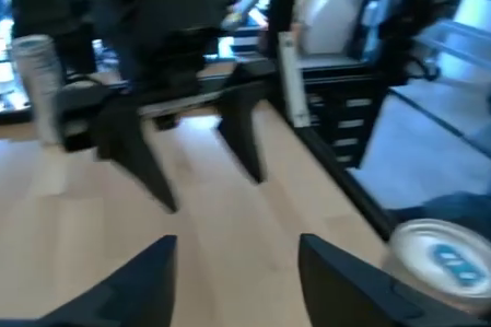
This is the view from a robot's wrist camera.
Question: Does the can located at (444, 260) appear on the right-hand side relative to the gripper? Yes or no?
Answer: Yes.

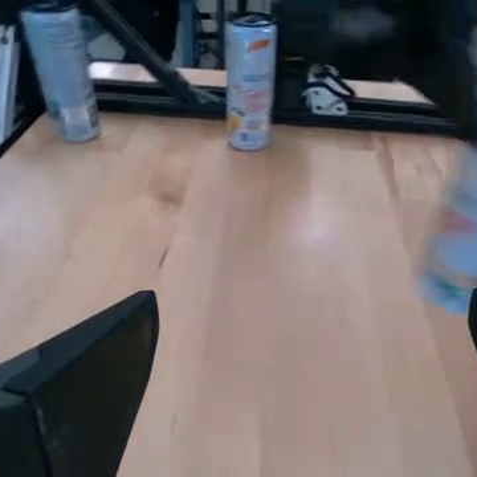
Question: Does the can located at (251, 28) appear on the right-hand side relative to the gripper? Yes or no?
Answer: No.

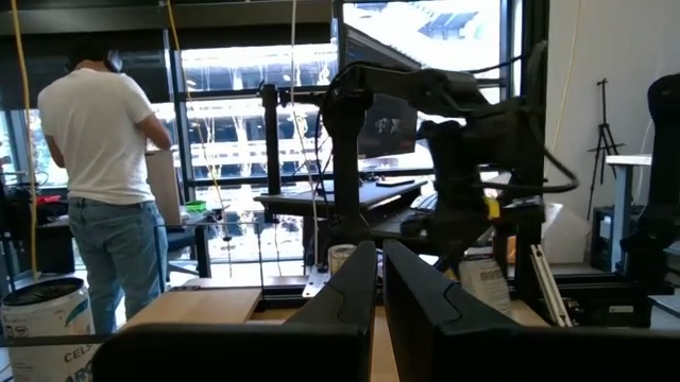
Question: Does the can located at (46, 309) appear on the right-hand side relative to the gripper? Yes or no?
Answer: No.

